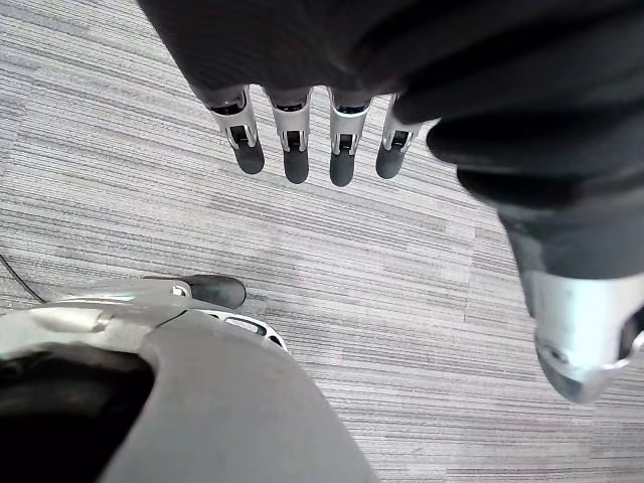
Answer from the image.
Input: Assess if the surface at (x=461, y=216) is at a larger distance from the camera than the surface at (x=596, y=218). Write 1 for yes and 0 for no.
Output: 1
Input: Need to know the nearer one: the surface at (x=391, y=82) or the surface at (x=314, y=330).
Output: the surface at (x=391, y=82)
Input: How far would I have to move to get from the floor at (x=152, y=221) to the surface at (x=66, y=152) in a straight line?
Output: 6.7 in
